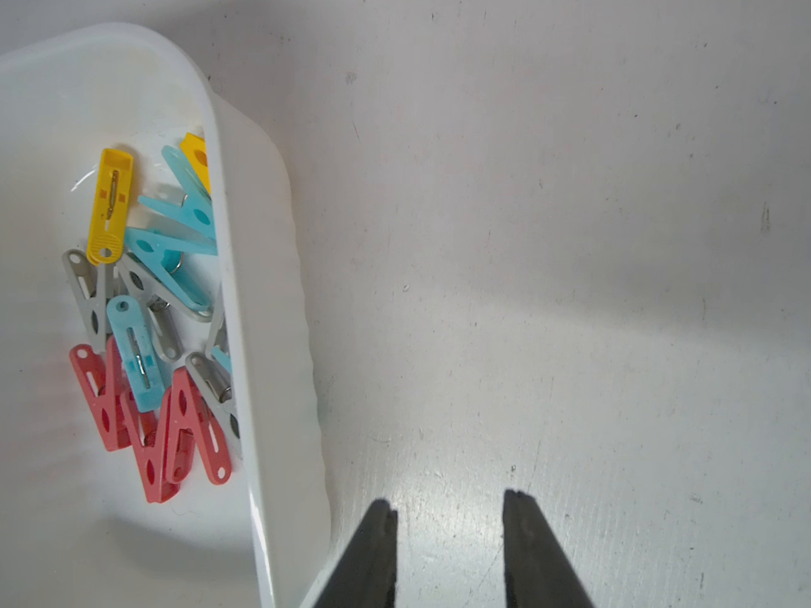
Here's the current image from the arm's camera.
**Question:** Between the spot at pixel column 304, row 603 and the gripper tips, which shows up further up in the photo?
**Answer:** the gripper tips

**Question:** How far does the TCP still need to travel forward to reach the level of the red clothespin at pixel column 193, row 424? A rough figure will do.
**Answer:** 8 cm

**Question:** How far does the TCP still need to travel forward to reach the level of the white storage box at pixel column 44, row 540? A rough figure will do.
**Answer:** 6 cm

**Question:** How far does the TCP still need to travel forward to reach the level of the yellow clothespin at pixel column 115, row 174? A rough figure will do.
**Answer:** 14 cm

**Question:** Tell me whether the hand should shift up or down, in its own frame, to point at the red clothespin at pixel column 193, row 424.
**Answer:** down

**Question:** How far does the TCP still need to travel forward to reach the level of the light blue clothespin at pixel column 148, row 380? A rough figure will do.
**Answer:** 9 cm

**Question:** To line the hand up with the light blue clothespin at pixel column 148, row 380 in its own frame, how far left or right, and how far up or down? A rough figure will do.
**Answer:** left by 13 cm / down by 5 cm

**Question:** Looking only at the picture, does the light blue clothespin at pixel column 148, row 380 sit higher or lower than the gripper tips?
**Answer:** higher

